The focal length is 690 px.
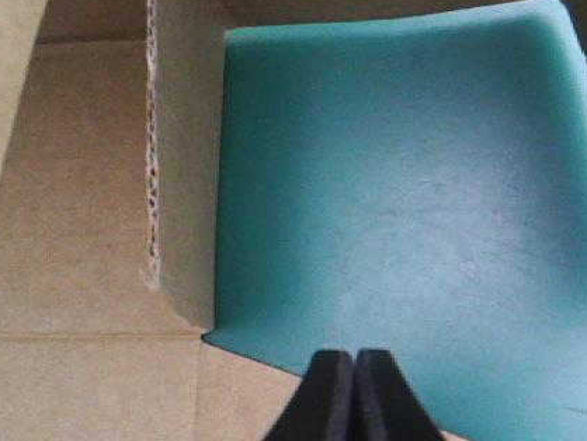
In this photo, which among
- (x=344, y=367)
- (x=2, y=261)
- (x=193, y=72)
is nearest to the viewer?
(x=344, y=367)

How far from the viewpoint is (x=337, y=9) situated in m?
0.21

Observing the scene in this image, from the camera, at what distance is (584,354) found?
18.6cm

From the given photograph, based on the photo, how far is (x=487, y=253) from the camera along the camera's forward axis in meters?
0.20

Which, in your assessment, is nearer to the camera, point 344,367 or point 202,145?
point 344,367

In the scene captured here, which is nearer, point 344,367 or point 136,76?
point 344,367

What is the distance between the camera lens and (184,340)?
0.21 meters

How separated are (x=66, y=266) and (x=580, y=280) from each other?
6.17 inches

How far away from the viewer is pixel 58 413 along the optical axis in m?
0.22

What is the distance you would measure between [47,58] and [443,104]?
13.6cm

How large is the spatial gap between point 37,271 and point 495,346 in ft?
0.47

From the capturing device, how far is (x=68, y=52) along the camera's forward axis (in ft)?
0.80

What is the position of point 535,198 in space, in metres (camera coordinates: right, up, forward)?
(0.070, 0.006, 0.198)

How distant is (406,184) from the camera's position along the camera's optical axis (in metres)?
0.21

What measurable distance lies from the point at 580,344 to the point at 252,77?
12.9cm

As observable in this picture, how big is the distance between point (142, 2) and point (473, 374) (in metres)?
0.15

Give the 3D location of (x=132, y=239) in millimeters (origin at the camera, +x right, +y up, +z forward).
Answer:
(-51, -6, 225)

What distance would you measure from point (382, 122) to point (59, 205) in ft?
0.35

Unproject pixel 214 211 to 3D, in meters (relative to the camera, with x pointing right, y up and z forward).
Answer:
(-0.024, 0.003, 0.212)

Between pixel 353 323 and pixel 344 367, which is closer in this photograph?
pixel 344 367

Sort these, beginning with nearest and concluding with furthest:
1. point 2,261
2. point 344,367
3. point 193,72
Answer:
point 344,367
point 193,72
point 2,261

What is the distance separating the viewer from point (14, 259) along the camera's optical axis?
0.23 meters

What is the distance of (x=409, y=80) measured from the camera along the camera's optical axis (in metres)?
0.21
